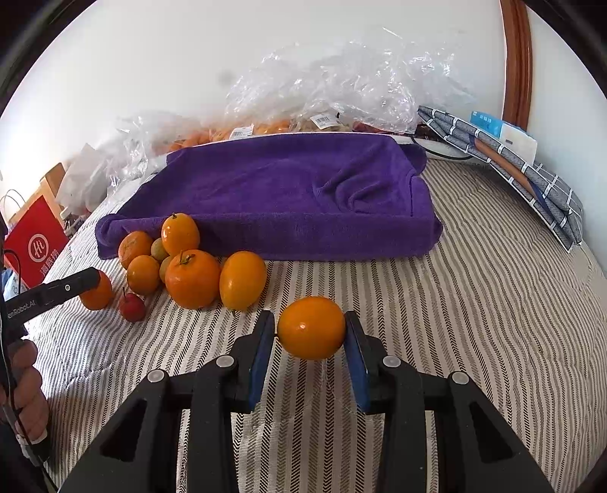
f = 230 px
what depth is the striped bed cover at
5.2 in
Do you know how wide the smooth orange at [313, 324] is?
1.2 in
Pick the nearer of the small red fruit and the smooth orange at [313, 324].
the smooth orange
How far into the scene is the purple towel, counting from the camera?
8.9 in
